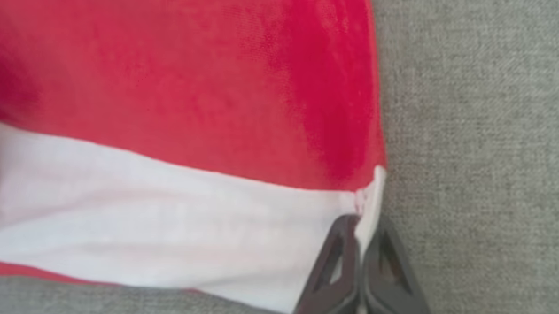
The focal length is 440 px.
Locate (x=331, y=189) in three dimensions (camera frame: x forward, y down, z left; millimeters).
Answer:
(102, 8, -12)

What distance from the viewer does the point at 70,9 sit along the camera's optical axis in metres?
0.134

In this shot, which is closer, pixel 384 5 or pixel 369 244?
pixel 369 244

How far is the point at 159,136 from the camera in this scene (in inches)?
4.60

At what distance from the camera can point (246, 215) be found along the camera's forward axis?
10.5 centimetres

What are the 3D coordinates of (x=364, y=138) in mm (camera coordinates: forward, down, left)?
(103, -4, -20)

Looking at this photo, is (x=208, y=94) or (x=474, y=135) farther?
(x=208, y=94)

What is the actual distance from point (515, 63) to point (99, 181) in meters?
0.106

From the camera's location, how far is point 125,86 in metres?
0.123

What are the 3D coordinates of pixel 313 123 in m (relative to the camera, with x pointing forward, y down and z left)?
(0.108, -0.008, -0.008)

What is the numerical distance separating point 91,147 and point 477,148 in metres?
0.095

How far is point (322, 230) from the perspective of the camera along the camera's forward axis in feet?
0.325

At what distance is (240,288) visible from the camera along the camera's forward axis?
0.101 metres

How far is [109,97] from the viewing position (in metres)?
0.123

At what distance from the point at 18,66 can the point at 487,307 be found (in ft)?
0.440

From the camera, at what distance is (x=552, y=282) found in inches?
3.23

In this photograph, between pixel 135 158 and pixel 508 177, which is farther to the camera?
pixel 135 158

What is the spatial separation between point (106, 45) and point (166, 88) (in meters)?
0.022

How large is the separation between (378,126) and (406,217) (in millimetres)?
23

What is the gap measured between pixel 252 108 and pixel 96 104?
0.041 metres

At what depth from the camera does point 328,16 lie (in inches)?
4.54
